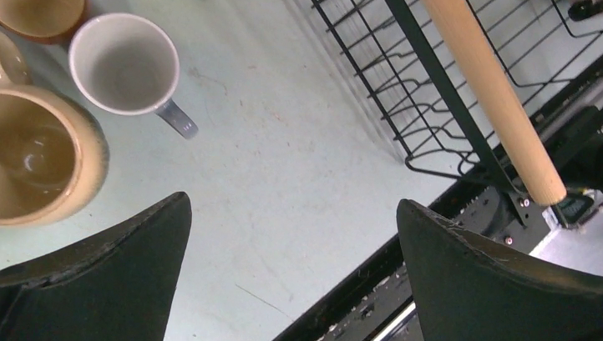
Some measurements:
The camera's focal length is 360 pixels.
How far back from the lens is the spot at (585, 257)? [centimetres] Answer: 52.4
Is the spot at (314, 25) further back in the scene than the spot at (571, 215)? Answer: no
how far between the spot at (512, 65) and the spot at (593, 148)
[centimetres] Answer: 13.7
